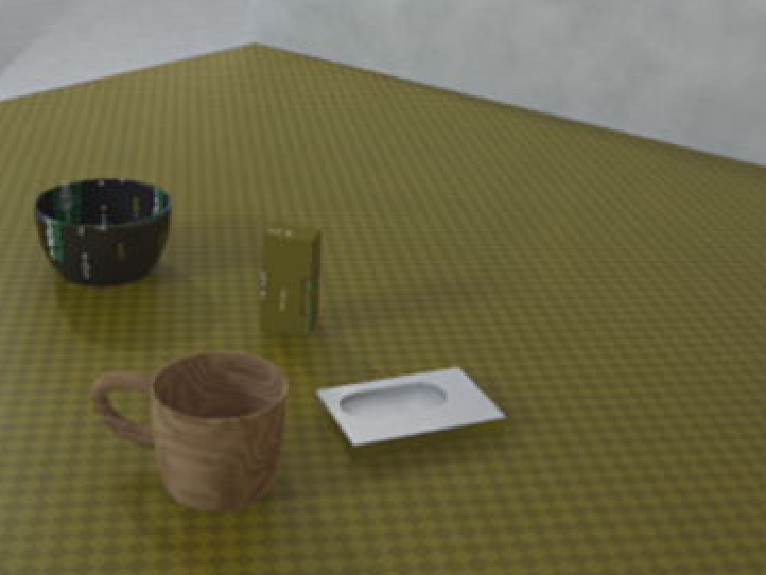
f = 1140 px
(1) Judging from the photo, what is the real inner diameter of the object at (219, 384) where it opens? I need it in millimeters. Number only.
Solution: 70
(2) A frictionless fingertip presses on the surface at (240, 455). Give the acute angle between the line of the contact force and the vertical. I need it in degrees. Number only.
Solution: 85
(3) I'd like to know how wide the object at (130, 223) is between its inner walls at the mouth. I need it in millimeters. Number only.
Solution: 98
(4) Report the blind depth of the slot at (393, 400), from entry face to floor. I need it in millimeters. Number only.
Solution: 5
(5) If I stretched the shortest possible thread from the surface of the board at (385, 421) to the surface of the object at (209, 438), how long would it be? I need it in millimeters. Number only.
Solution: 44
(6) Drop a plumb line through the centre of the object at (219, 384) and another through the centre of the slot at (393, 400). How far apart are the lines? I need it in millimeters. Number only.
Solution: 122
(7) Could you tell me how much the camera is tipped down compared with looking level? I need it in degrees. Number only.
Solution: 25
